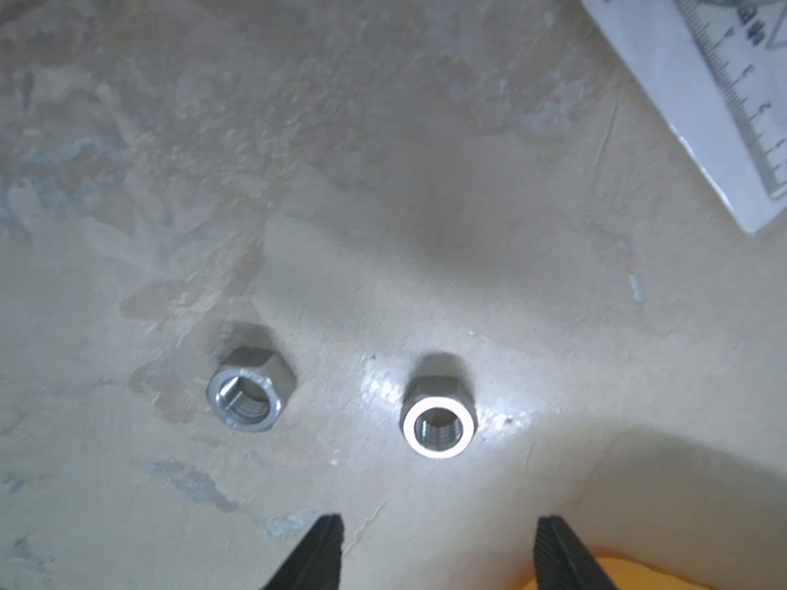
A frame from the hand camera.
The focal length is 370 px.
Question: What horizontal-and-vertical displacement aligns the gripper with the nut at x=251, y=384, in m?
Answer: You point straight at the nut at x=251, y=384 after moving 0.066 meters left and 0.013 meters up.

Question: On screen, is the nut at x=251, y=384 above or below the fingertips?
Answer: In the image, the nut at x=251, y=384 is above the fingertips.

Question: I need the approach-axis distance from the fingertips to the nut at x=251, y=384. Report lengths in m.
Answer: The forward distance from the fingertips along the gripper's pointing direction to the nut at x=251, y=384 is 0.042 meters.

